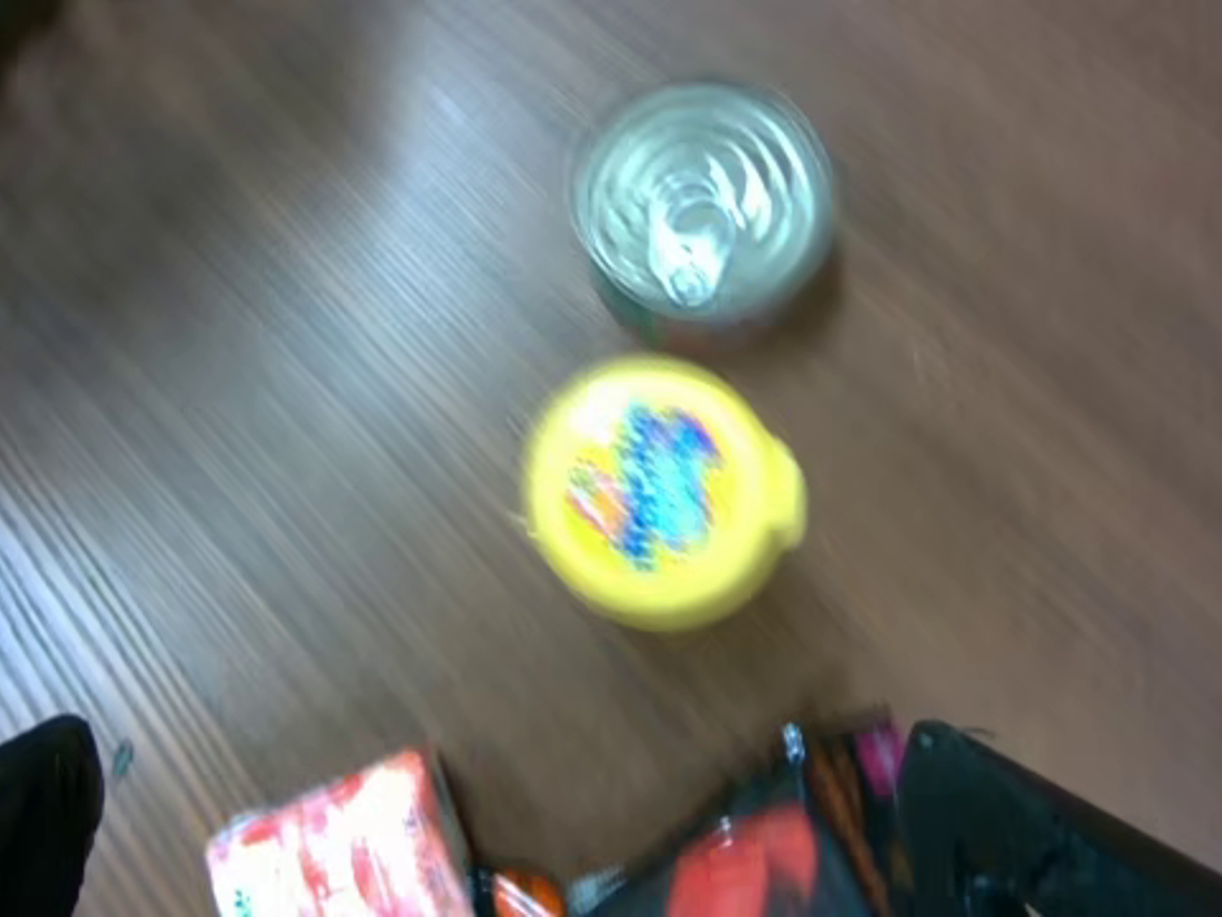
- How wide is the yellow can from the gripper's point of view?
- A gripper closing on the yellow can needs an opening of about 60 mm.
